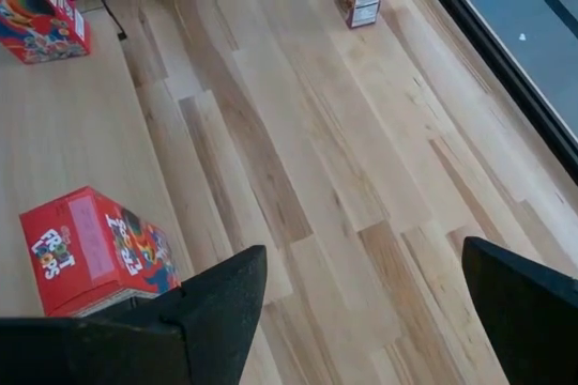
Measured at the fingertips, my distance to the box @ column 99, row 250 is 18cm.
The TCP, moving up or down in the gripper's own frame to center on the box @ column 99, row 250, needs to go 5cm down.
